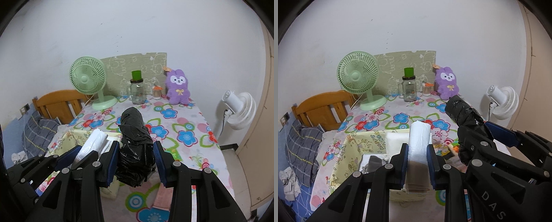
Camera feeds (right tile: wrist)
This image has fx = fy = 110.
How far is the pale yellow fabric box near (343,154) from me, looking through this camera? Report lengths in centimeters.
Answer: 20
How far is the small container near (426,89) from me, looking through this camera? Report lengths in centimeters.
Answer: 63
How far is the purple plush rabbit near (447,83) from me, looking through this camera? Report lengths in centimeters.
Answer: 57
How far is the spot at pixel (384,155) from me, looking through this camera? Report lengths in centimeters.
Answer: 29
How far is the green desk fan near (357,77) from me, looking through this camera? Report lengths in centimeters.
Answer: 39
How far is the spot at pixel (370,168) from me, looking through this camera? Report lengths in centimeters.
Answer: 22
